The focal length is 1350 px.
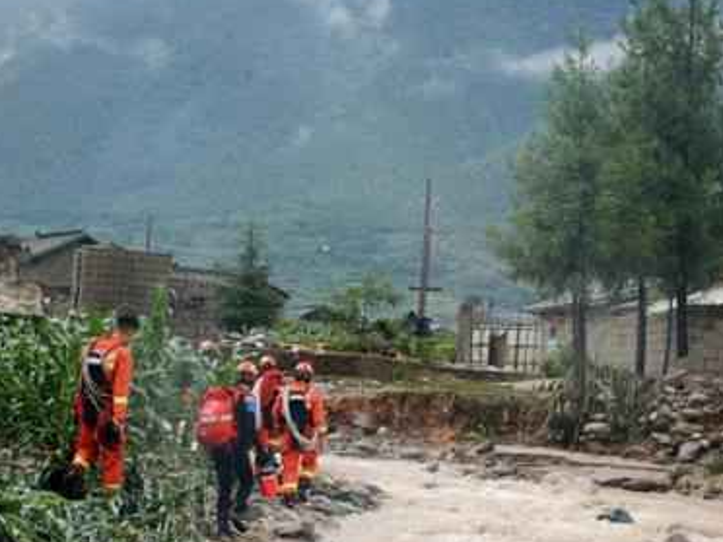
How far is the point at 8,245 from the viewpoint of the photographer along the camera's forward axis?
61.0 ft

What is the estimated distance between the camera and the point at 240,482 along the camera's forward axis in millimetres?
11854

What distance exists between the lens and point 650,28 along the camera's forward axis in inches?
1206

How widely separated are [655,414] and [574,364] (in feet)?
16.1

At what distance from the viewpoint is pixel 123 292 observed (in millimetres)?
15818

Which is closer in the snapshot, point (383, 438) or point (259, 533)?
point (259, 533)

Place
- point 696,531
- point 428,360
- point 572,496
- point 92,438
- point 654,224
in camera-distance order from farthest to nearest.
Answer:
point 428,360 → point 654,224 → point 572,496 → point 696,531 → point 92,438

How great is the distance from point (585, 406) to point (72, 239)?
22195mm

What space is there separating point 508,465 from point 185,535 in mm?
11690

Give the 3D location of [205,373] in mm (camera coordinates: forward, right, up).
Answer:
(11730, -1364, -897)

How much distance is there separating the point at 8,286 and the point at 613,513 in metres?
8.64

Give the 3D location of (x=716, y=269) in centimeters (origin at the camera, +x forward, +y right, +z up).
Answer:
(3006, 774, 3)

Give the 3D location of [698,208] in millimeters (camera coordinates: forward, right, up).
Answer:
(29246, 7148, 1307)

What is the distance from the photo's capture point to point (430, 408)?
2558 cm

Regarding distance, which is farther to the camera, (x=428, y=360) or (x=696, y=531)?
(x=428, y=360)

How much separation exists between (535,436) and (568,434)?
787 mm

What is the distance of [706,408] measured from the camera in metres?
21.8

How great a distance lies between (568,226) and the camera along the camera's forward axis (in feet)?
99.8

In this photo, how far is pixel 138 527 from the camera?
9206 millimetres

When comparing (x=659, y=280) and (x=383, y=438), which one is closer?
(x=383, y=438)

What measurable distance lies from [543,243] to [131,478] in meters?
21.6

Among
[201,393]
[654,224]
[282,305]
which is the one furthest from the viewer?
[282,305]

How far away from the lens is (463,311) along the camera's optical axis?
36.8 metres
